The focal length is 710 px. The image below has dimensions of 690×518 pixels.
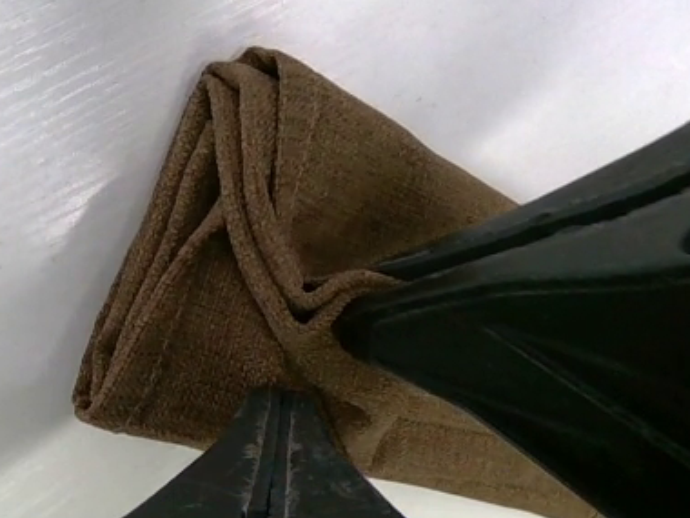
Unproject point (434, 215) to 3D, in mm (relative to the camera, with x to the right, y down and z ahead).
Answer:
(22, -11, 182)

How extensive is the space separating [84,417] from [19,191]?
0.153ft

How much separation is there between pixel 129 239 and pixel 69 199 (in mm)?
16

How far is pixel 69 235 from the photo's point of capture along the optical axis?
0.483ft

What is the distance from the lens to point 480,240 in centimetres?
13.2

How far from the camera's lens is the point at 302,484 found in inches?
3.50

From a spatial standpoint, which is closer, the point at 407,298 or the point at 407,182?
the point at 407,298

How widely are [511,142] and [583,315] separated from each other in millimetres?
117

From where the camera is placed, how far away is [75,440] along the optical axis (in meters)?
0.158

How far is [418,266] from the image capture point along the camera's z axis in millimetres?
139

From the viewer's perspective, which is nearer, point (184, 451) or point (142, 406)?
point (142, 406)

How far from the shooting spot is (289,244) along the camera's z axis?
0.150m

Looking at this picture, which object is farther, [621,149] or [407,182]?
[621,149]

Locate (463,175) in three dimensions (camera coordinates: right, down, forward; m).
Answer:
(0.031, -0.021, 0.188)

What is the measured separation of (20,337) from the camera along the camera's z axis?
0.477ft

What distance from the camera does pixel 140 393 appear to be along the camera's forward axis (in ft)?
0.456

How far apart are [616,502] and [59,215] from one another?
0.122 m

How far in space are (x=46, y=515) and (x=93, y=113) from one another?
0.301 ft

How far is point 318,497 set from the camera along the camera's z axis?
8.5cm

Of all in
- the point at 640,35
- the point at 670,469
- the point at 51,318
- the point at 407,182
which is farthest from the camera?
the point at 640,35

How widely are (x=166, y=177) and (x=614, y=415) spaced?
0.323ft

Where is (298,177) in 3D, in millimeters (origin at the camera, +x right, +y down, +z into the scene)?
(-10, -17, 151)

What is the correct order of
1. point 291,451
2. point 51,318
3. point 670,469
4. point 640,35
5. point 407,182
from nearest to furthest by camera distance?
point 291,451 < point 670,469 < point 51,318 < point 407,182 < point 640,35
